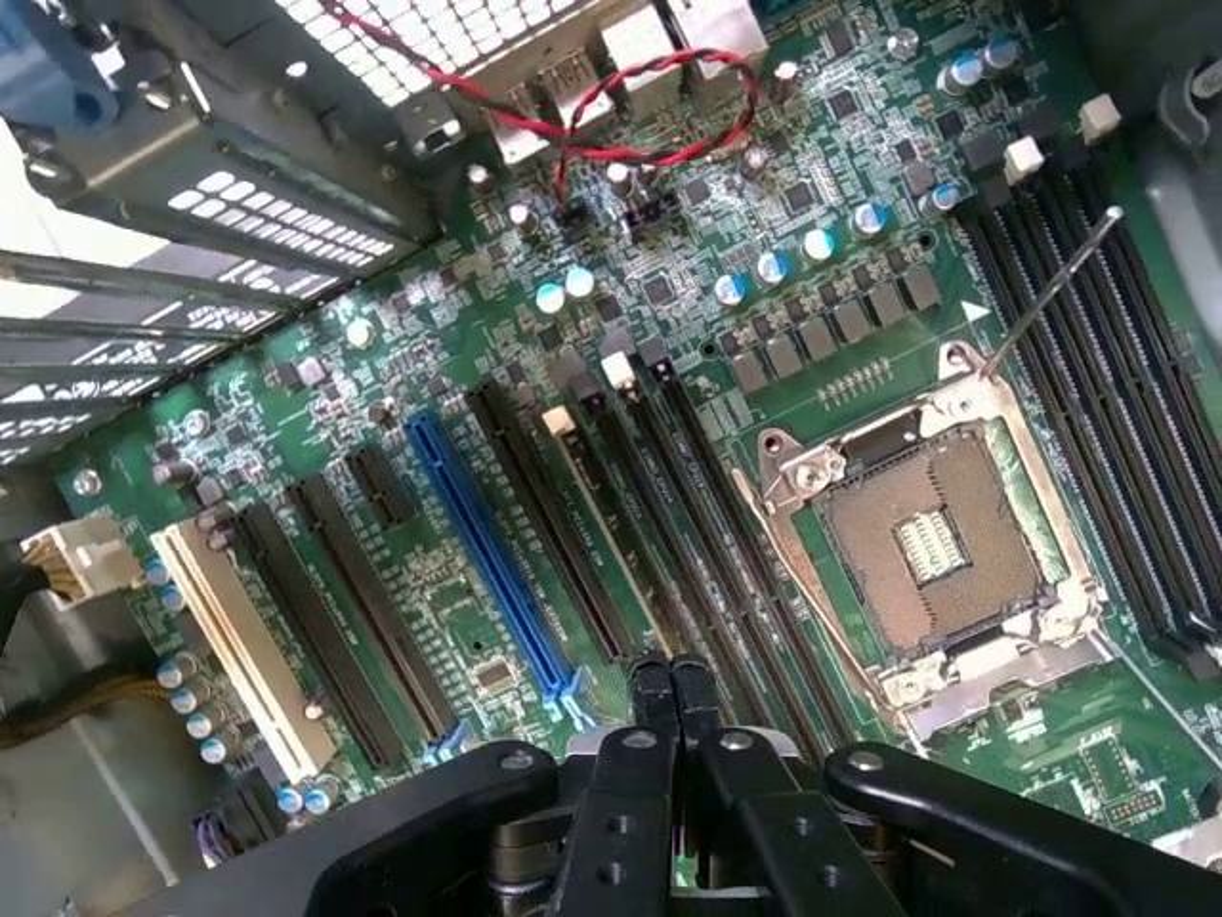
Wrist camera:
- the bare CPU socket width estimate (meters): 0.049
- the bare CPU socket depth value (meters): 0.217
